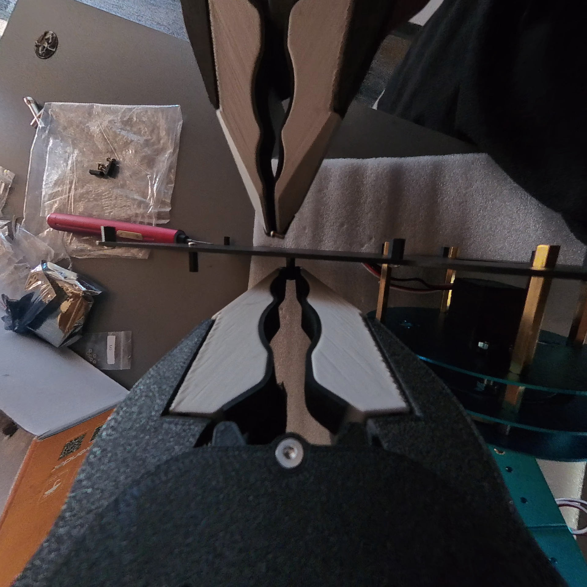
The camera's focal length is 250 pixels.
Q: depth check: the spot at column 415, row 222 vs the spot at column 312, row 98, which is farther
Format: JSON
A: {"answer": "spot at column 415, row 222"}
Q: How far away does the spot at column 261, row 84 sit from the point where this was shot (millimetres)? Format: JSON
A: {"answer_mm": 116}
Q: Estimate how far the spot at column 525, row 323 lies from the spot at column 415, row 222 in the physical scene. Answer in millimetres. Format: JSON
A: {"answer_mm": 141}
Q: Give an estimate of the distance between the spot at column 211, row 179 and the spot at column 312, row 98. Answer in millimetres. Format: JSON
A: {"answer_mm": 183}
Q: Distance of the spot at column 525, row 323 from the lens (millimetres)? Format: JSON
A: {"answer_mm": 97}
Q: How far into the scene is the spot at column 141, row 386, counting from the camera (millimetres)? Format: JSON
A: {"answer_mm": 69}
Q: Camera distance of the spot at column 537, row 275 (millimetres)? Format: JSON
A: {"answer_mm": 84}
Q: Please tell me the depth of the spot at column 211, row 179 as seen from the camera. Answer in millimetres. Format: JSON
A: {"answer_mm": 258}
